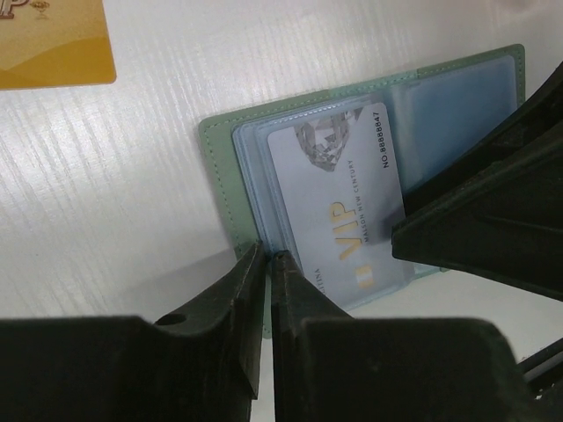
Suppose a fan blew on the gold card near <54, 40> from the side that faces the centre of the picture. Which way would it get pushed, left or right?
Left.
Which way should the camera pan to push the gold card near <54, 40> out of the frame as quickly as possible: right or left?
Right.
